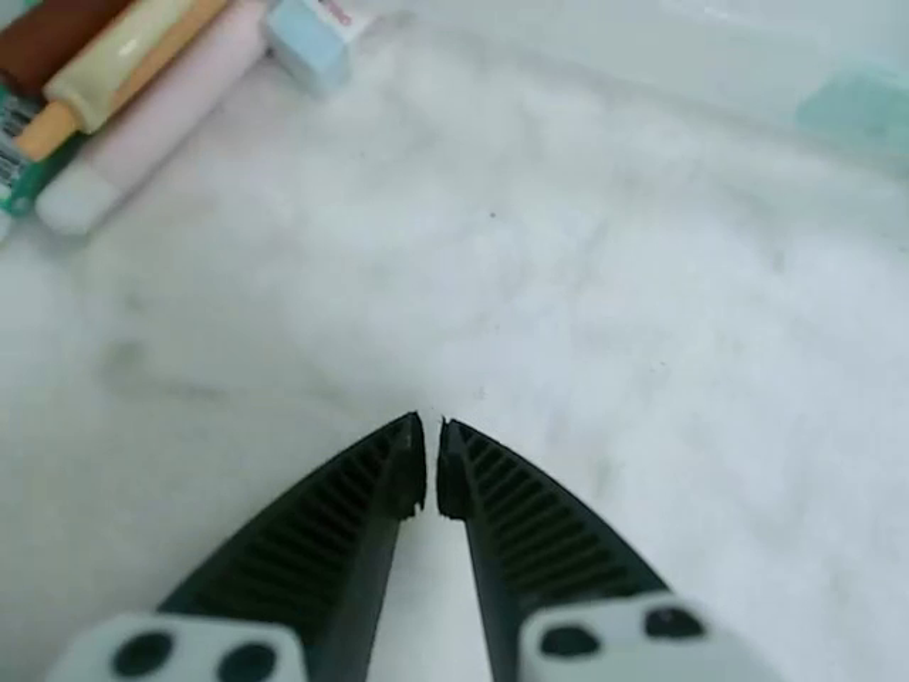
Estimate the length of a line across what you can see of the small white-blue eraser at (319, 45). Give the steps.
Actual size: about 1.7 cm
Edge pixels: (266, 25), (348, 56)
Size in the image = sqrt((348 - 266)^2 + (56 - 25)^2) = 88 px
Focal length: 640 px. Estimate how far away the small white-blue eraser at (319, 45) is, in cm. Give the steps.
Depth = focal length * actual size / size in the image = 640 * 1.7 / 88 = 12.4 cm
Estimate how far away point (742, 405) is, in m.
0.139
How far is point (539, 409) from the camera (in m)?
0.138
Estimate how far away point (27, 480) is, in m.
0.133
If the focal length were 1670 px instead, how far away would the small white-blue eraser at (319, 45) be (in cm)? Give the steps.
Depth = focal length * actual size / size in the image = 1670 * 1.7 / 88 = 32.3 cm
